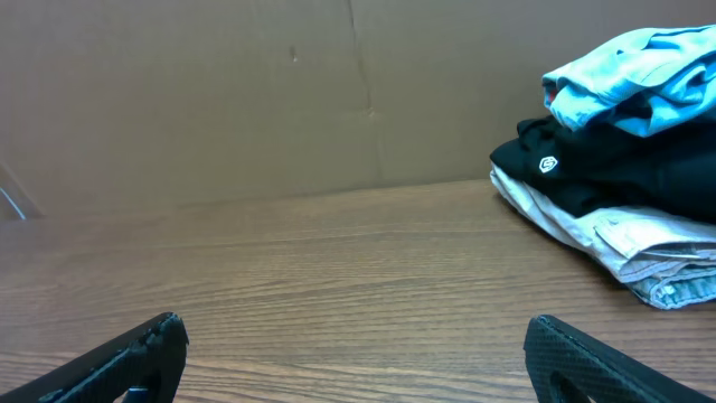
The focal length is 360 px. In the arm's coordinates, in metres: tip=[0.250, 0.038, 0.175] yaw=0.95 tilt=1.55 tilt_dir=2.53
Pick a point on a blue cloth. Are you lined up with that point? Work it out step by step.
Blue cloth: pixel (640, 84)
Spot straight below the gripper: below the picture
Offset right in the picture: about 0.225 m
Offset up in the picture: about 0.226 m
Picture right, in the arm's axes = (cos(yaw), sin(yaw)) = (cos(0.95), sin(0.95)) = (0.582, 0.813)
Picture up, in the arm's axes = (-sin(yaw), cos(yaw)) = (-0.813, 0.582)
Move = offset right * picture right + offset up * picture up = 0.225 * (0.582, 0.813) + 0.226 * (-0.813, 0.582) = (-0.053, 0.314) m
Goal = tip + move = (0.250, 0.038) + (-0.053, 0.314) = (0.197, 0.352) m
Distance to move = sqrt((-0.053)^2 + 0.314^2) = 0.318 m
Lined up (within 0.02 m)? 0.318 >= 0.02, so no
